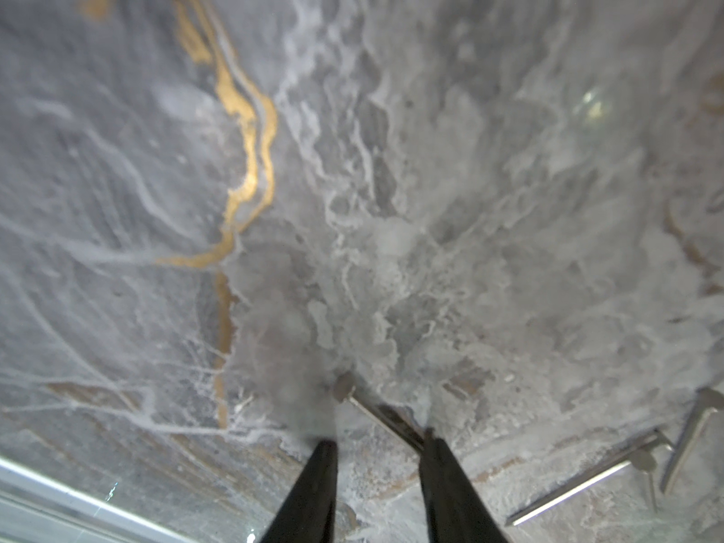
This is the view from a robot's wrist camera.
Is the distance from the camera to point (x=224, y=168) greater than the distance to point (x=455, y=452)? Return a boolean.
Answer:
false
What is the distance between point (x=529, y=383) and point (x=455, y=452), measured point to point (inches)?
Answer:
1.4 inches
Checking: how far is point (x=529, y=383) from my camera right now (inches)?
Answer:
3.3 inches
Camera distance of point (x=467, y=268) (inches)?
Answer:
2.5 inches
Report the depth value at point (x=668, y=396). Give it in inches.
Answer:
3.6 inches
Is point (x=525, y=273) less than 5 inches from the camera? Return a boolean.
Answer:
true
